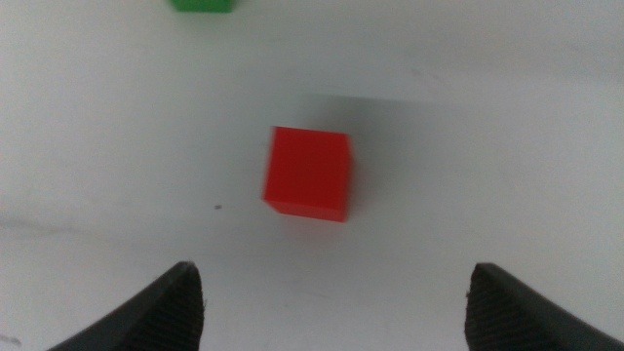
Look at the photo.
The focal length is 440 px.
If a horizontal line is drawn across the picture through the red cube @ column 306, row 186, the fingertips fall below it.
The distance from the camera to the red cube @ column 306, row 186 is 26.8 centimetres.
